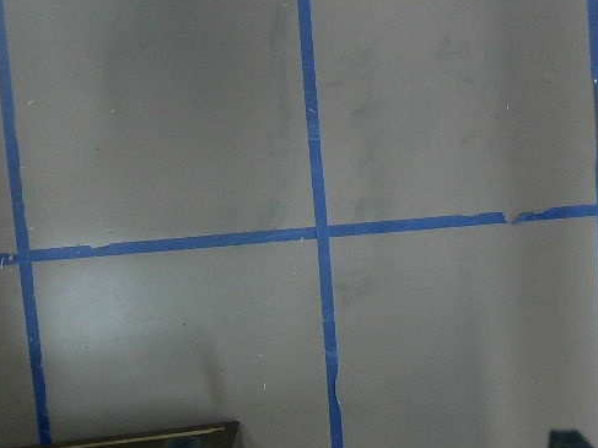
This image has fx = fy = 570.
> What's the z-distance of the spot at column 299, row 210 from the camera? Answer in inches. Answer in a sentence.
In camera coordinates, the spot at column 299, row 210 has a depth of 18.9 inches.
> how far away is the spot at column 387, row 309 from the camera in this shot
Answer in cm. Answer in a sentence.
Looking through the camera, the spot at column 387, row 309 is about 48.2 centimetres away.
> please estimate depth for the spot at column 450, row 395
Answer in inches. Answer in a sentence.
The spot at column 450, row 395 appears at a camera distance of 19.1 inches.
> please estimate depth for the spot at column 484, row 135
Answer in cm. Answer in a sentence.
The estimated depth of the spot at column 484, row 135 from the camera is 47.3 centimetres.
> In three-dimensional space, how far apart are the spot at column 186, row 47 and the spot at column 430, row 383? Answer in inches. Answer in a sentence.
The real-world distance between the spot at column 186, row 47 and the spot at column 430, row 383 is approximately 13.7 inches.
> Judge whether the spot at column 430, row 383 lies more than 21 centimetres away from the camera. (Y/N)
Y
